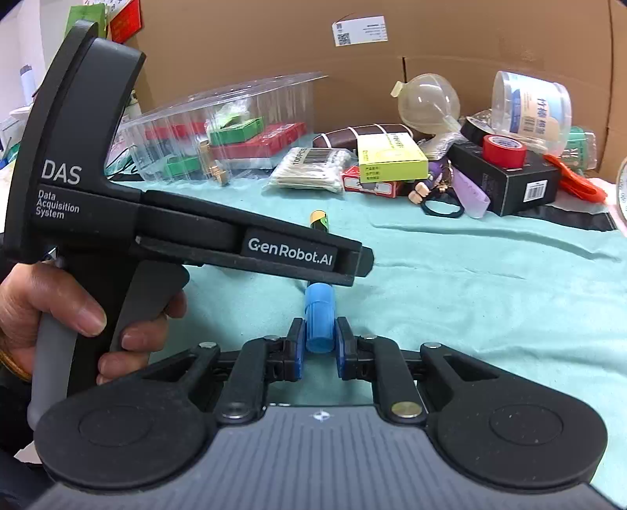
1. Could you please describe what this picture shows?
A hand holds a dark gripper device over a cloth-covered surface, with another pair of jaws around a small cylindrical item in the foreground and assorted household items and packaging in front of cardboard at the back.
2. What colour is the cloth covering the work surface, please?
The cloth is a pale blue-green.
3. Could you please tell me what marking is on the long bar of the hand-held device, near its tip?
It has the words "GenRobot.AI" printed in white.
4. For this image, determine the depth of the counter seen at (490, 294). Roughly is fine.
173 mm
